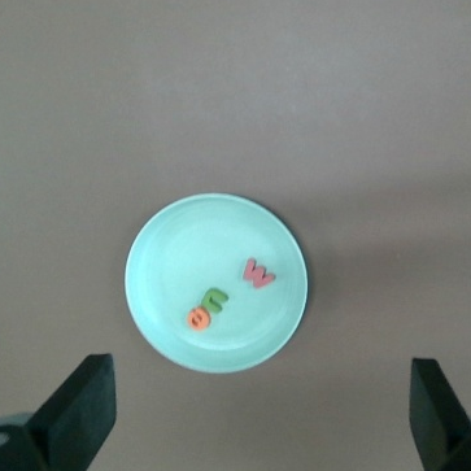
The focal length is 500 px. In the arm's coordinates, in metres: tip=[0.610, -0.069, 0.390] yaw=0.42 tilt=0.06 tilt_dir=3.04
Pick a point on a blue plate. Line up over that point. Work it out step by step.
Blue plate: at (214, 274)
Going straight down, the gripper lands at: (306, 208)
Error right in the picture ≈ -0.104 m
Error up in the picture ≈ -0.073 m
Picture right, in the arm's axes = (cos(yaw), sin(yaw)) = (cos(0.42), sin(0.42)) = (0.913, 0.408)
Picture up, in the arm's axes = (-sin(yaw), cos(yaw)) = (-0.408, 0.913)
Move = error right · picture right + error up · picture up = -0.104 · (0.913, 0.408) + (-0.073) · (-0.408, 0.913) = (-0.065, -0.109) m
Target = tip + move = (0.610, -0.069) + (-0.065, -0.109) = (0.545, -0.178) m
Length of the move = √((-0.065)² + (-0.109)²) = 0.127 m
Lined up already (within 0.02 m)? 0.127 ≥ 0.02, so no
